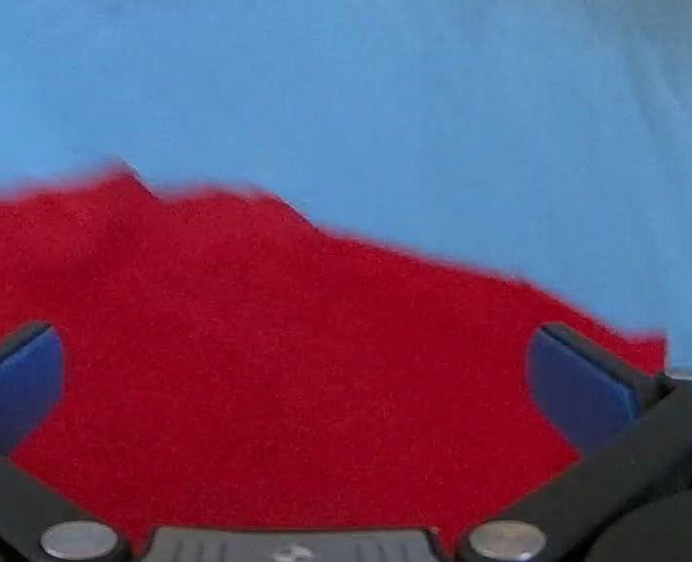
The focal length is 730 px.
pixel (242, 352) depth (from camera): 11.0in
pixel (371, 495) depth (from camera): 9.2in
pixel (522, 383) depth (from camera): 10.8in
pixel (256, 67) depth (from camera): 18.8in
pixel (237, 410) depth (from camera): 10.1in
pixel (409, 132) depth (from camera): 16.7in
